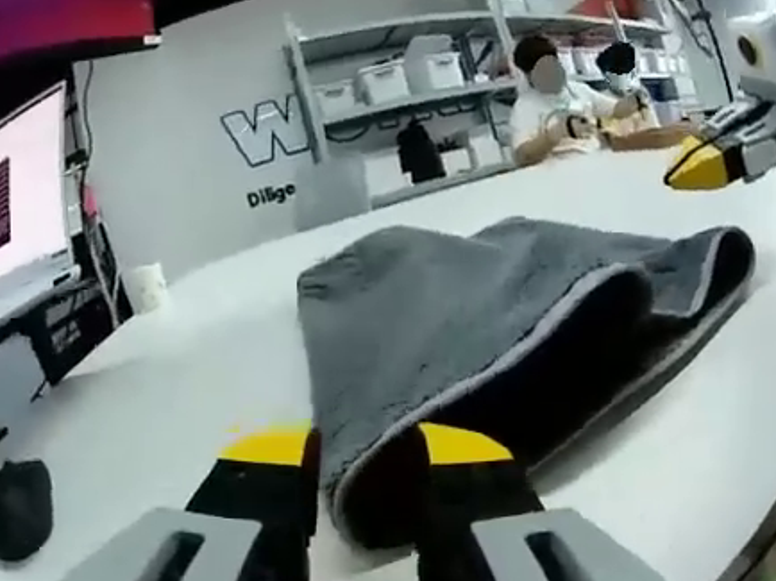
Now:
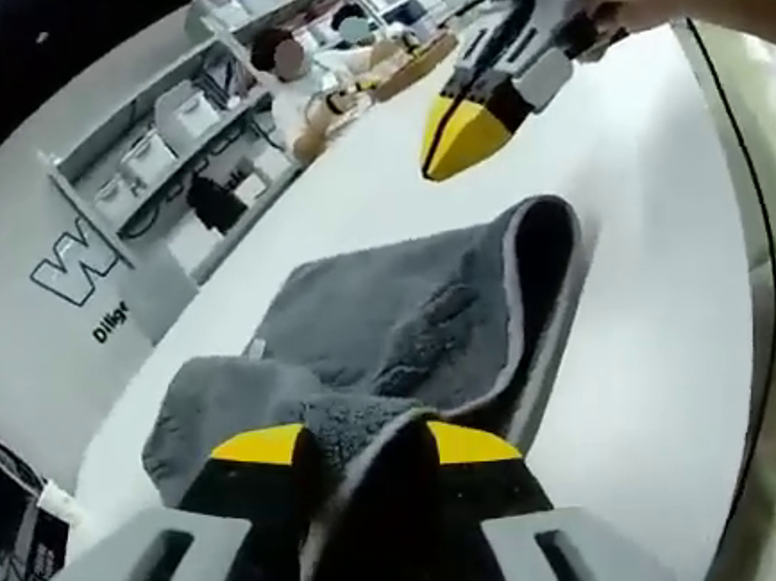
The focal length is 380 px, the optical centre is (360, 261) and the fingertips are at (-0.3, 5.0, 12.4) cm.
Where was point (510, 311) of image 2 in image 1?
[699, 285]
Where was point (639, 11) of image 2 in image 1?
out of view
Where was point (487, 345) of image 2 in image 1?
[674, 300]
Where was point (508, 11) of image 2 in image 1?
[753, 105]
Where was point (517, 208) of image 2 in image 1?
[725, 228]
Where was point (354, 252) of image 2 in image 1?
[558, 224]
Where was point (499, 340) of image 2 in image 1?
[686, 299]
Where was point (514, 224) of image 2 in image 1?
[719, 234]
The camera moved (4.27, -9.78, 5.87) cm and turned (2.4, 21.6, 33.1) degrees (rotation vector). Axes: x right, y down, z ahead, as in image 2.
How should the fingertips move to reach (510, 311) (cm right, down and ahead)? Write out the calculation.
Match in image 1: (699, 285)
Lens distortion: too large to triangulate
Depth by eye ≈ 16.7 cm
Right of the camera ≈ 7.0 cm
Down from the camera ≈ 2.3 cm
From the fingertips = (right, down, depth) - fingertips = (7.0, 2.3, 16.7) - (-0.3, 5.0, 12.4) = (7.3, -2.7, 4.3) cm
Between the fingers? no
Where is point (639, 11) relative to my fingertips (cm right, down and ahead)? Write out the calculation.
Match in image 1: out of view, so can't triangulate
Depth by eye ≈ 14.1 cm
Right of the camera ≈ 16.5 cm
Down from the camera ≈ -14.8 cm
From the fingertips = (right, down, depth) - fingertips = (16.5, -14.8, 14.1) - (-0.3, 5.0, 12.4) = (16.8, -19.8, 1.7) cm
Between the fingers? no
